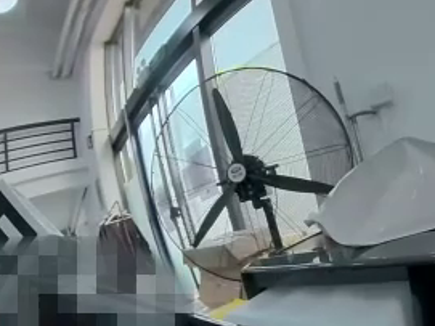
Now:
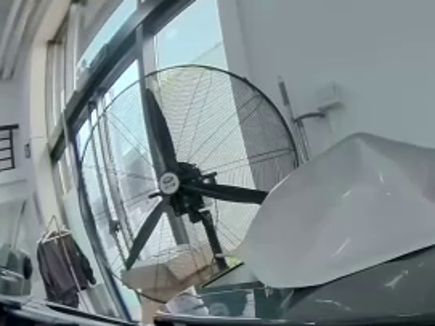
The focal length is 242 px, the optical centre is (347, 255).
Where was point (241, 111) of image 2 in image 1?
[300, 111]
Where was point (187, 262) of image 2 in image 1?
[245, 245]
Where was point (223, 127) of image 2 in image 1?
[284, 124]
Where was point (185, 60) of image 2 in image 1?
[244, 59]
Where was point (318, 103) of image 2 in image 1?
[371, 101]
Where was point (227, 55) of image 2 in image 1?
[283, 55]
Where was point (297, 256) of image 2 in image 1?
[360, 223]
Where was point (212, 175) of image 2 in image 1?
[274, 167]
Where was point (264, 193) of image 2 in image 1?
[319, 184]
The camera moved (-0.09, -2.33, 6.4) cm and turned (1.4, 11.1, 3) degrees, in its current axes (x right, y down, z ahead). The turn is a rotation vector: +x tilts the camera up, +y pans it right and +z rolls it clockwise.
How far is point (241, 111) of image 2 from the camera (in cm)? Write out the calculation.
In image 1: (300, 111)
Lens distortion: too large to triangulate
Depth by eye ≈ 68.5 cm
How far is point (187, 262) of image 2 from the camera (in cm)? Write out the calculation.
In image 1: (245, 245)
Lens distortion: too large to triangulate
Depth by eye ≈ 100.7 cm
